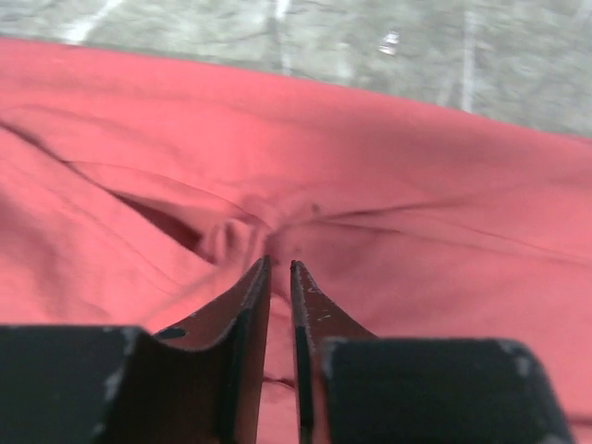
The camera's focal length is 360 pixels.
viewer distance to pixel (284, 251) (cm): 19.6
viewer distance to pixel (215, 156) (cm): 18.4
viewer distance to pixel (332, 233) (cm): 19.6
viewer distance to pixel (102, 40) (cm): 17.5
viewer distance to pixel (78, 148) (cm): 17.6
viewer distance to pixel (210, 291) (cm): 17.9
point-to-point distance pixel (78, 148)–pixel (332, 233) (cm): 13.5
